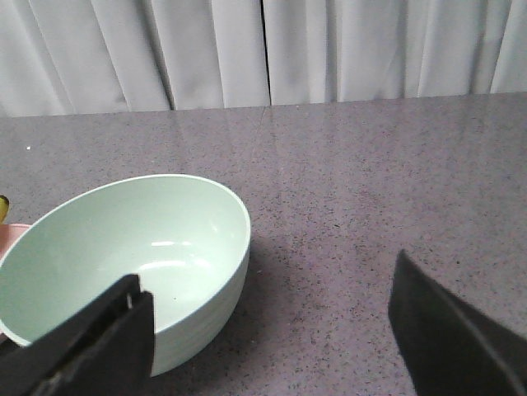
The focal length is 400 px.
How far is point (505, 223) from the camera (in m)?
0.445
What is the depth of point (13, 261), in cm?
33.1
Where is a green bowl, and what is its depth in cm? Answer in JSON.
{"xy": [124, 256], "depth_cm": 41.2}
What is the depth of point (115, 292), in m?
0.099
